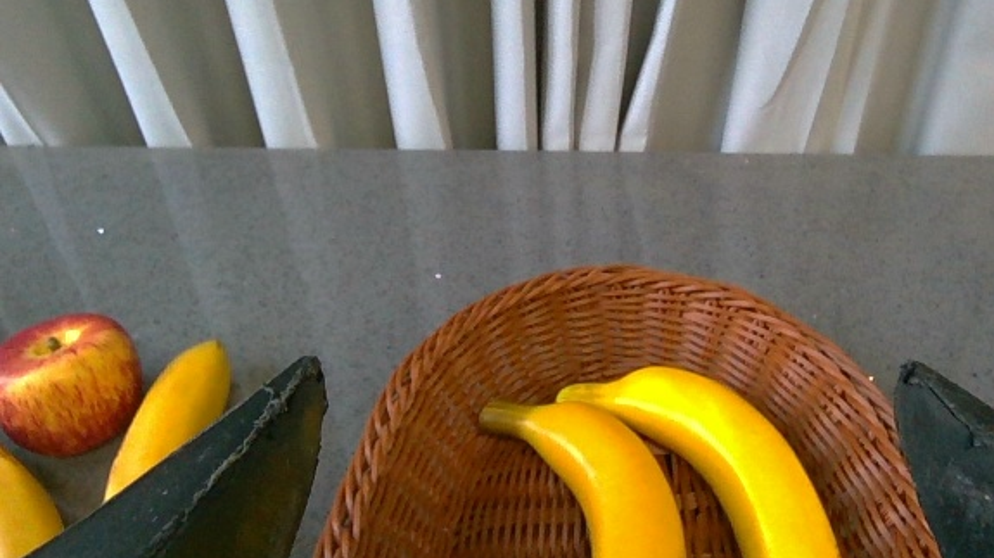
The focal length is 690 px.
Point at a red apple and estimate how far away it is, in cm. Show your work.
Position in the image: (71, 372)
Opposite edges: (70, 315), (70, 455)
Span in pixels = 455 - 315 = 140 px
True span ≈ 7.8 cm
Depth = focal length × true span / span in pixels = 690 × 7.8 / 140 = 38.4 cm
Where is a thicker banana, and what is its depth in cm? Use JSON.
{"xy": [185, 399], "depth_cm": 36.2}
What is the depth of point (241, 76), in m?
0.68
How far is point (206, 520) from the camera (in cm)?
7.0
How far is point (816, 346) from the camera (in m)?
0.34
